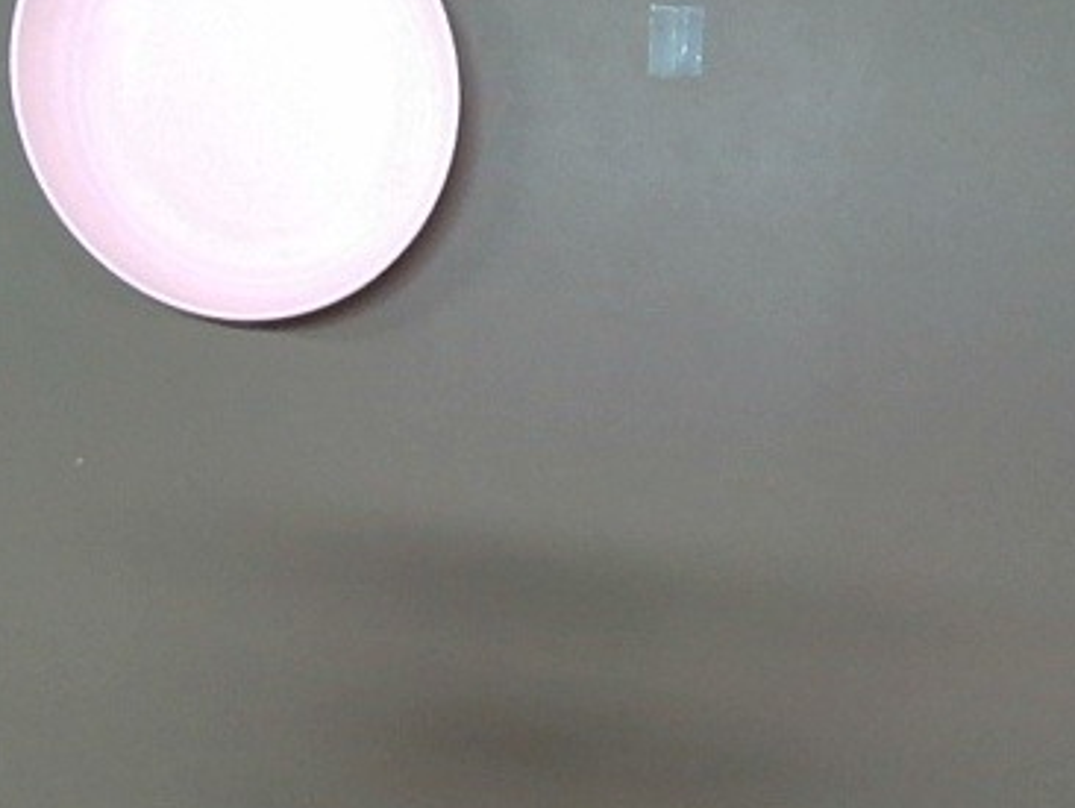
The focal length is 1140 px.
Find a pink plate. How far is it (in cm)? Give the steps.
Position in the image: (233, 66)
Opposite edges: (13, 85), (456, 85)
Span in pixels = 456 - 13 = 443 px
Physical span: about 19.4 cm
Depth = focal length * physical span / span in pixels = 1140 * 19.4 / 443 = 49.9 cm
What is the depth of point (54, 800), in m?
0.602
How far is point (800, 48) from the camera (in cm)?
50.7
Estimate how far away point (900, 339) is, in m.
0.536
